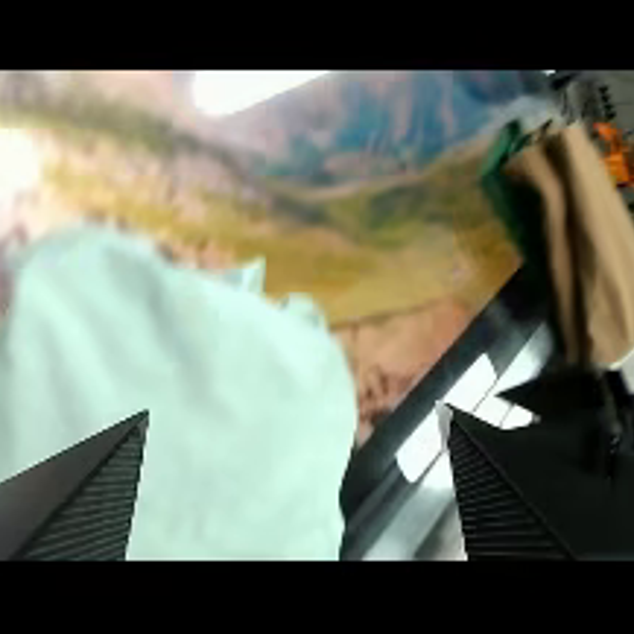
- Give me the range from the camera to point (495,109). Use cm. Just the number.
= 89.0
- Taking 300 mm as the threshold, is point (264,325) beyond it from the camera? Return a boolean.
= True
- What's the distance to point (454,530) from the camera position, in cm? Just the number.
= 70.8
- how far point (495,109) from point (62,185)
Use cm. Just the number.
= 61.0
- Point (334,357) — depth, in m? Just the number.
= 0.615
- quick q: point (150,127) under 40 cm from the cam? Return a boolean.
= False
